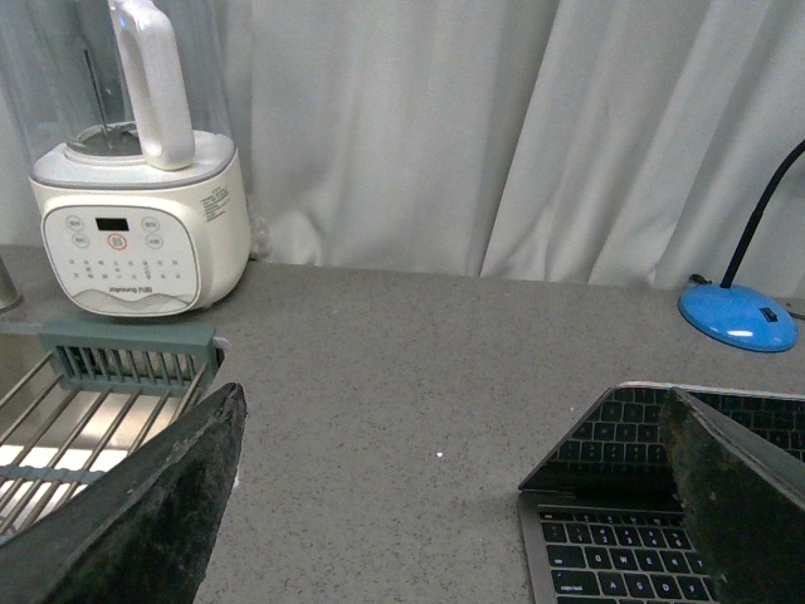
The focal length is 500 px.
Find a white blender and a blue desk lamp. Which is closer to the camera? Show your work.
White blender: pixel (138, 183), depth ≈ 49.2 cm
Blue desk lamp: pixel (736, 315), depth ≈ 62.5 cm
Comparison: 49.2 < 62.5
Closer to the camera: white blender
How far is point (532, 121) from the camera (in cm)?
59.1
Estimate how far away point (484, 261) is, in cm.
70.7
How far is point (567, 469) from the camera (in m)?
0.36
